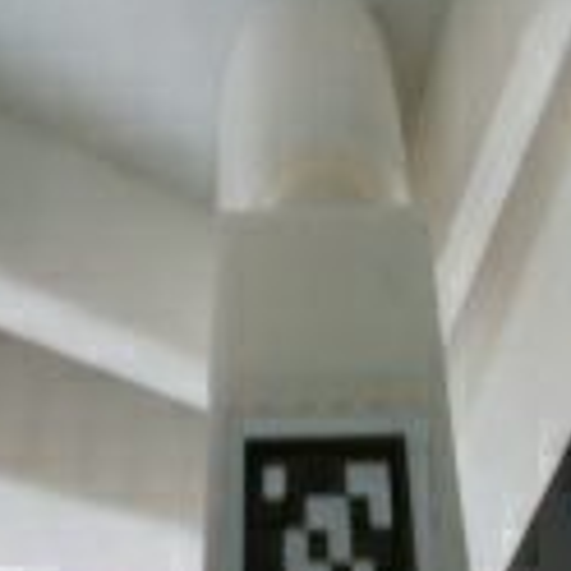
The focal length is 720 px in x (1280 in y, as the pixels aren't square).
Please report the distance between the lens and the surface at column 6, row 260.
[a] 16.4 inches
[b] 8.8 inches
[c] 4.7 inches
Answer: c
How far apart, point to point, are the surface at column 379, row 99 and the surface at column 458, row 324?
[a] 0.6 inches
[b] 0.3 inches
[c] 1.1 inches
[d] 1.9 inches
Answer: c
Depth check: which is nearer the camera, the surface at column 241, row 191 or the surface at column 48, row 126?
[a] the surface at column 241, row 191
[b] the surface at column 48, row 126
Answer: a
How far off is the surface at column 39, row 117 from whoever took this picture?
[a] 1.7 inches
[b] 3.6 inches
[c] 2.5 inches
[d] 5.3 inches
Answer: d
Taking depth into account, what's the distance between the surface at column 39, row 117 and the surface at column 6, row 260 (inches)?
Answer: 0.8 inches.
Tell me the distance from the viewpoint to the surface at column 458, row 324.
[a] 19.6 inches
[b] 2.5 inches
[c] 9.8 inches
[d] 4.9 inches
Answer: d
